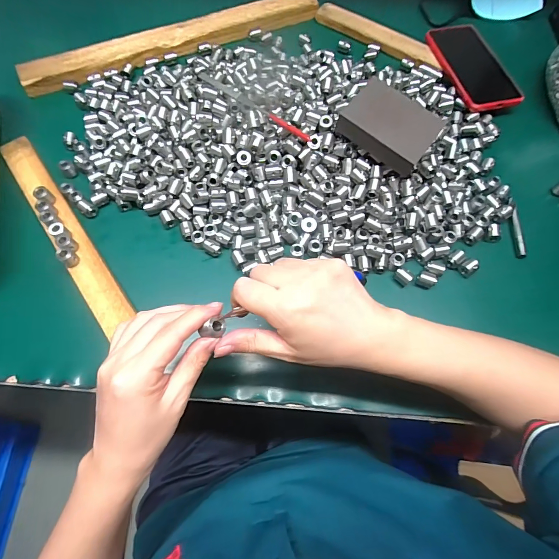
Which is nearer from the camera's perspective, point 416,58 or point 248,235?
point 248,235

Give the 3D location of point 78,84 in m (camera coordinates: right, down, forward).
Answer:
(-0.283, -0.274, 0.473)

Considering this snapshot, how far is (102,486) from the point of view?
22.5 cm

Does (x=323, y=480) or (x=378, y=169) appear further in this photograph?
(x=378, y=169)

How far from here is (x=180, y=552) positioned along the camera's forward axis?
21.8 cm

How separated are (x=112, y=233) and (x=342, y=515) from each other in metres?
0.36

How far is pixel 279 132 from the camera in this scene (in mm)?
394

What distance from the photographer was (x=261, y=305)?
238 mm

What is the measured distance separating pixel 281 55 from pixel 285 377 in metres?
0.46

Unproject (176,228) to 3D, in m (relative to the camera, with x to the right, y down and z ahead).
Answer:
(-0.122, -0.061, 0.398)

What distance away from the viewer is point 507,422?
271mm

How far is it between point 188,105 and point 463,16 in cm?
47.1

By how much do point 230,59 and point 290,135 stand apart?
0.20 m

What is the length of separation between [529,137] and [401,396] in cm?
48.0

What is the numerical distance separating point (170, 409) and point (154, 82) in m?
0.43

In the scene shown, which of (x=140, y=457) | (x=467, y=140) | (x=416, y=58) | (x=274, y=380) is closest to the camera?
(x=140, y=457)

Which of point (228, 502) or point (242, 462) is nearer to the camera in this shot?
point (228, 502)

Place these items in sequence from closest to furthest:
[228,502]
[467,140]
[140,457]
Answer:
1. [140,457]
2. [228,502]
3. [467,140]

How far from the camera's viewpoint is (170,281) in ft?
1.24

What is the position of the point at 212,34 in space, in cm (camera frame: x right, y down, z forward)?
(-10.1, -37.0, 50.9)

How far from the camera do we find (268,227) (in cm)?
38.4

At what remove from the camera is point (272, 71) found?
441mm

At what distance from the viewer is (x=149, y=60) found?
48.8 cm
